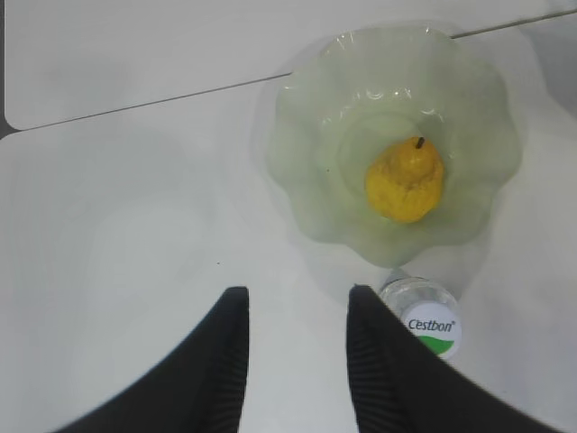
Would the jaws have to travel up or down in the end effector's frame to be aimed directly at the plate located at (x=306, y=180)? down
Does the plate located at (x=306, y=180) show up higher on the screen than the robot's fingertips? yes
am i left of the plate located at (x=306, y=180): yes
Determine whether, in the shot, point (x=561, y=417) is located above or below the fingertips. below
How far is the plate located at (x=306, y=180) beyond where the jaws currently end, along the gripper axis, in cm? 30
